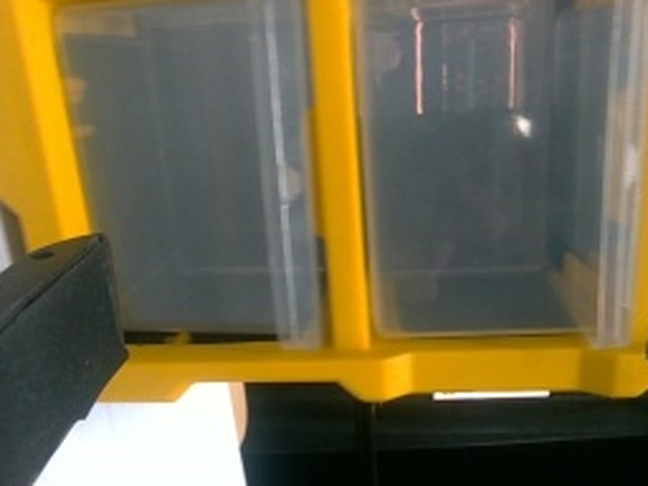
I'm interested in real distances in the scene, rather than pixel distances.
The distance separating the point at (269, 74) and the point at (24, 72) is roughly 0.07m.
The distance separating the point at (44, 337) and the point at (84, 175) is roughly 0.13m.
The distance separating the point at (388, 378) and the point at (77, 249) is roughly 0.12m.
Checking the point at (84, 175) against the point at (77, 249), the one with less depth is the point at (77, 249).
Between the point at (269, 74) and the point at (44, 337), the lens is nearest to the point at (44, 337).
